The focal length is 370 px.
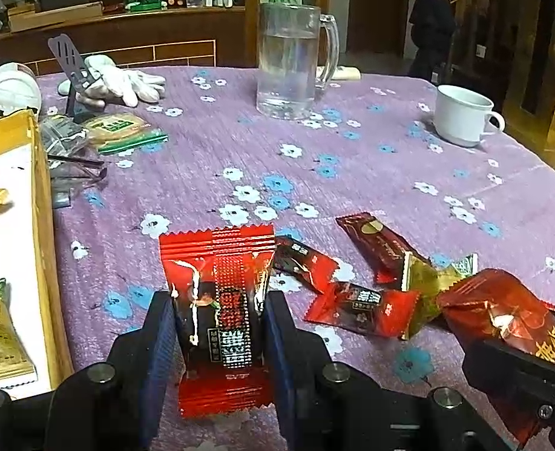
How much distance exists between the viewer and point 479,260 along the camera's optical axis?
0.901 feet

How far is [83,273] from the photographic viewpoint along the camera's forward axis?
0.209m

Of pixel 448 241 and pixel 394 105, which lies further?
pixel 394 105

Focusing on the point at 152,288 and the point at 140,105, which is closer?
the point at 152,288

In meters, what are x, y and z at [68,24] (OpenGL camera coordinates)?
(-0.622, 0.622, -0.893)

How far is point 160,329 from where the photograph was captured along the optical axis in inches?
3.84

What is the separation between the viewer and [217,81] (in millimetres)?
563

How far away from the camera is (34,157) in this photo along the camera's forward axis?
0.212 meters

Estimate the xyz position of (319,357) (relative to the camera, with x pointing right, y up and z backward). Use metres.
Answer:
(0.012, -0.033, -0.091)

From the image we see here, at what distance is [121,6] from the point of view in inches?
40.68

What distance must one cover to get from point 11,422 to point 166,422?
0.104 meters

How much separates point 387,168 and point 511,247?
0.158 metres

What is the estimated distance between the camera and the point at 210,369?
0.115 metres

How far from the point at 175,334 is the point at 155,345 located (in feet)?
0.076

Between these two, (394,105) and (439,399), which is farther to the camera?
(394,105)

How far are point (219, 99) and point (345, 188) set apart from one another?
26.4cm

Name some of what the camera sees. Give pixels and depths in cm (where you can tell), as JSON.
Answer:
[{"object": "red-and-black snack packet", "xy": [221, 323], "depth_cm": 11.4}, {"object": "yellow-rimmed box", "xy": [42, 196]}, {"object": "desk", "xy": [387, 172], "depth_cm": 38.1}]

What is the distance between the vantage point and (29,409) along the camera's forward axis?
6.2 centimetres
